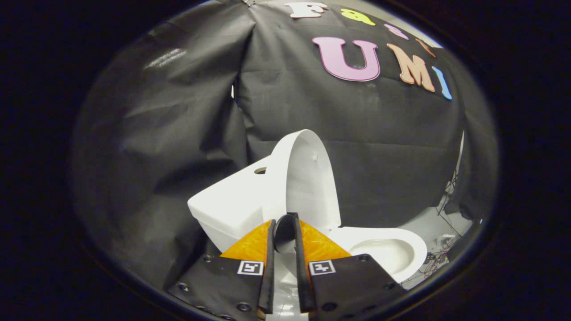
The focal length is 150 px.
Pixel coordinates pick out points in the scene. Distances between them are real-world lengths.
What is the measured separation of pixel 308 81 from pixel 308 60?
5.27 inches

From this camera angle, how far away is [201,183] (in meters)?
0.356

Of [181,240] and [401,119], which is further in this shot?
[401,119]

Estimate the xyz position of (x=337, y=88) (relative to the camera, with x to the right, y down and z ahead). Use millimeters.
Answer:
(203, -379, 511)

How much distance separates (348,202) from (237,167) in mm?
565

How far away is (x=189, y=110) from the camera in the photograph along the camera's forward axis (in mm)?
308

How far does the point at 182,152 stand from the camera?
0.297 metres

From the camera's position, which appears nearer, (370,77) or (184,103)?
(184,103)

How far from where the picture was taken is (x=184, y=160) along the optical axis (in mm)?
303

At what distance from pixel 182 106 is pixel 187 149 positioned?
0.454 feet

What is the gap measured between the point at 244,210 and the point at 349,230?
0.409 meters

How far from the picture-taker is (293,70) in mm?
506

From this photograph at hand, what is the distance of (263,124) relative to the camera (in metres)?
0.594

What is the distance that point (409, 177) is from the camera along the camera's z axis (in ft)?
1.925

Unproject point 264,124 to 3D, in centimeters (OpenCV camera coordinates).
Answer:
(-10.5, -20.5, 59.3)

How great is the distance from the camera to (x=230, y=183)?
0.242 meters

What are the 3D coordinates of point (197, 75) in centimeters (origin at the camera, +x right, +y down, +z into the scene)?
(-28.5, -32.3, 29.7)

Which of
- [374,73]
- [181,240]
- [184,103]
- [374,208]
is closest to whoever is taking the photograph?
[181,240]

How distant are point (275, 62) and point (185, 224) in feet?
2.498

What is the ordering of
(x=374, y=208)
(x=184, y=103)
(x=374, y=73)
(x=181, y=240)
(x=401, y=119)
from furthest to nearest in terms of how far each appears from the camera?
(x=374, y=208)
(x=401, y=119)
(x=374, y=73)
(x=184, y=103)
(x=181, y=240)

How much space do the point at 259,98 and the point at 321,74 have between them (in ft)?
0.968

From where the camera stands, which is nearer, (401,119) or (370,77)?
(370,77)

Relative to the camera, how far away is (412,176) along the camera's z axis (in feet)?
1.908
